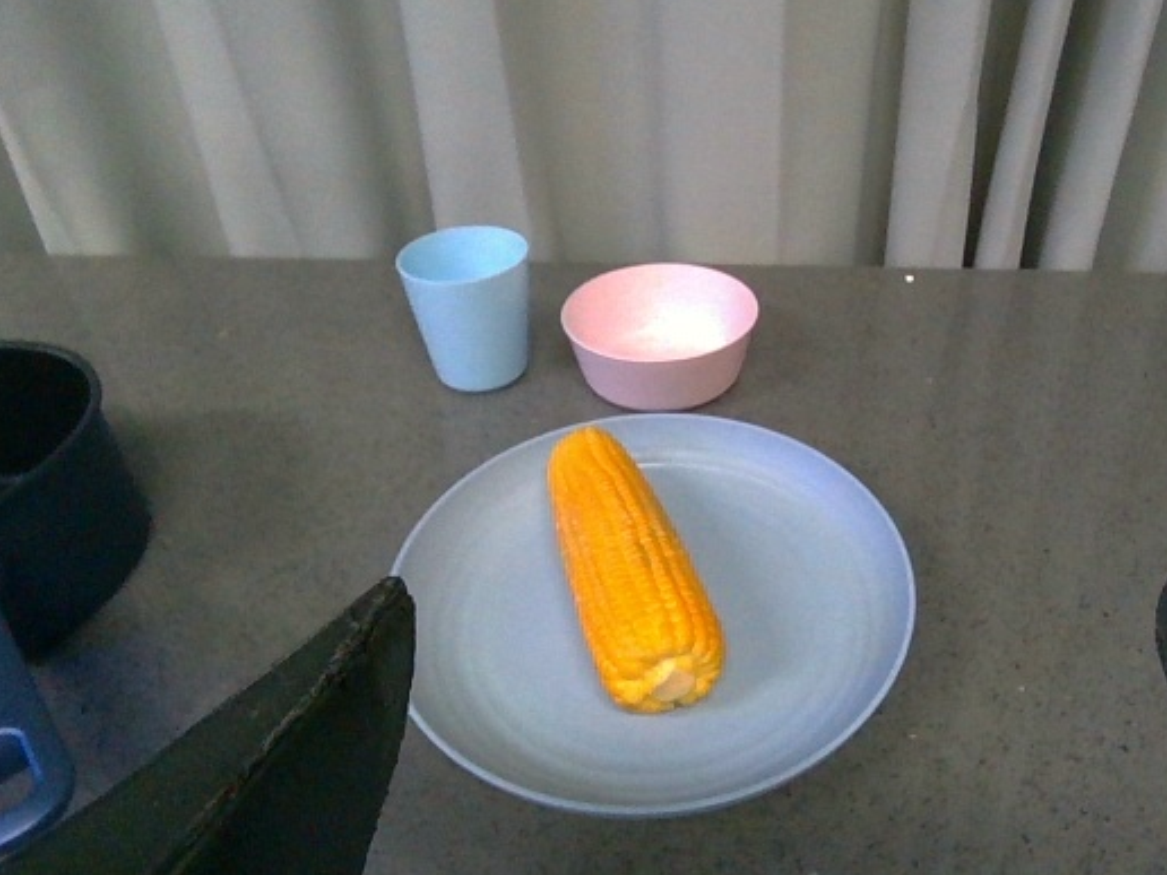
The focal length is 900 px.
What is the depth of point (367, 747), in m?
0.087
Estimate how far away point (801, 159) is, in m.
0.655
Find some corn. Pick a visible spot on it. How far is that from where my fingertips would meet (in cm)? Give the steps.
Where the fingertips would meet: at (779, 599), depth ≈ 10.0 cm
Corn: at (645, 611), depth ≈ 34.5 cm
Ahead = object depth − fingertip depth = 34.5 − 10.0 = 24.5 cm
Right of the fingertips ≈ -3.2 cm
Down from the fingertips ≈ 6.0 cm
Total distance = √(ahead² + right² + down²) = √(24.5² + (-3.2)² + 6.0²) = 25.4 cm
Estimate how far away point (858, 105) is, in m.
0.648
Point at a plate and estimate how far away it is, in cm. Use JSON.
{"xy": [801, 557], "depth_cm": 42.8}
